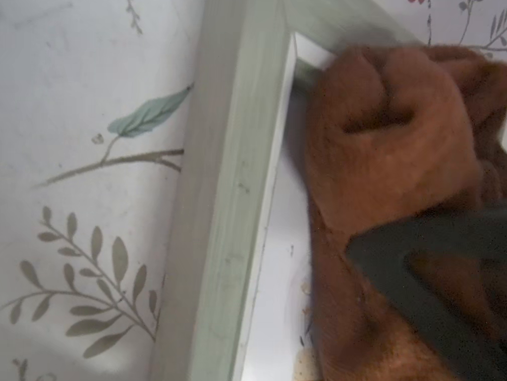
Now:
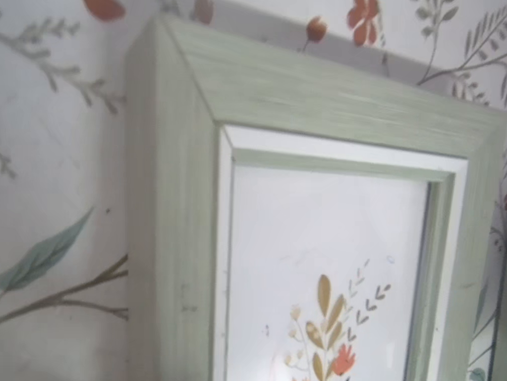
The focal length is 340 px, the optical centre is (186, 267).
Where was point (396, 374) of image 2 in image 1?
hidden
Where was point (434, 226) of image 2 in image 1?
hidden
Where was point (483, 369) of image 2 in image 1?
hidden
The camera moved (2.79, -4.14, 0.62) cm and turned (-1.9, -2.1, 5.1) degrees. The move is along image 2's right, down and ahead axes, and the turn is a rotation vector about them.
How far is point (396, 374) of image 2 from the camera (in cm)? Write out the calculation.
In image 1: hidden, so can't triangulate
Depth by eye ~ 14.9 cm
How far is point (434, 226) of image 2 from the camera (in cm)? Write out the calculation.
In image 1: hidden, so can't triangulate
Depth by eye ~ 13.6 cm
